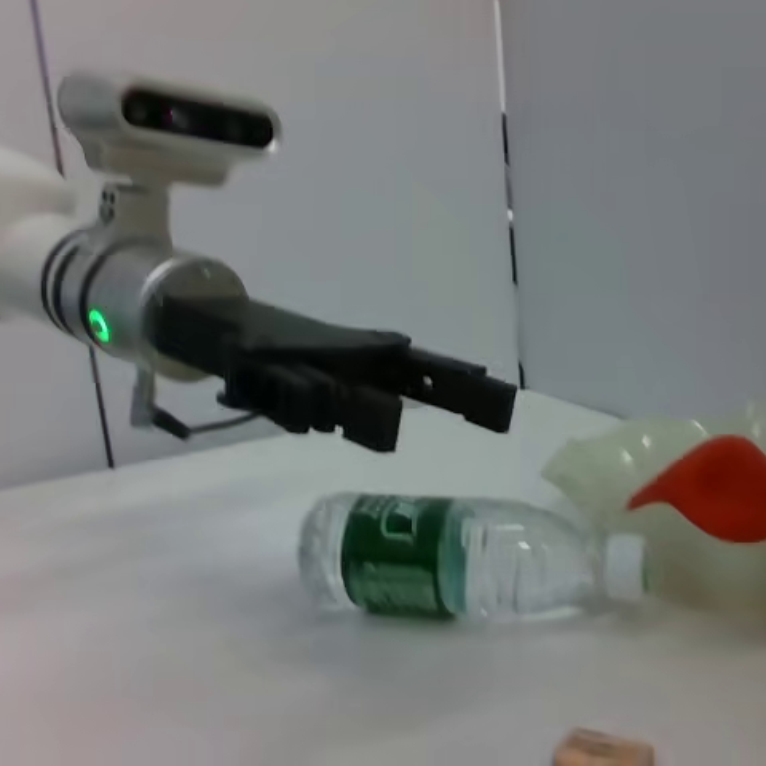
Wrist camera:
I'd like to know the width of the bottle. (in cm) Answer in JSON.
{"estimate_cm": 6.1}
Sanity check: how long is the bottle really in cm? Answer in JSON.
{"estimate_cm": 17.4}
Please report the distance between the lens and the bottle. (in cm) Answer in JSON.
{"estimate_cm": 47.1}
